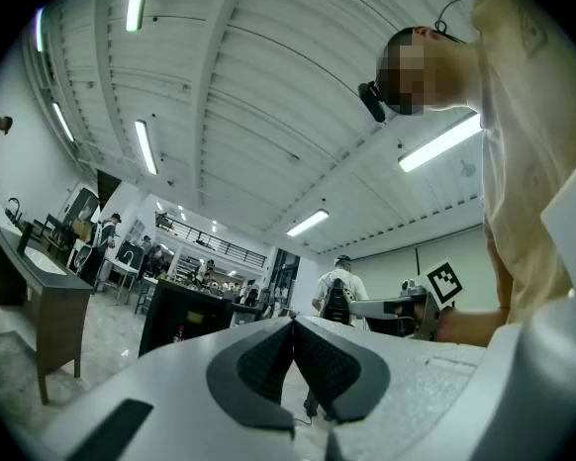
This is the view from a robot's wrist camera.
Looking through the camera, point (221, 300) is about 0.73 m away.
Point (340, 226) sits 3.23 m from the camera.
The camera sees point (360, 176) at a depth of 2.01 m.
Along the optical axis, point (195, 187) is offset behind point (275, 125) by 1.09 m.
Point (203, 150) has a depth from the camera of 2.18 m.
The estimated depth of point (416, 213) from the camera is 2.25 m.
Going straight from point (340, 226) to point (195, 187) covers 3.21 m.
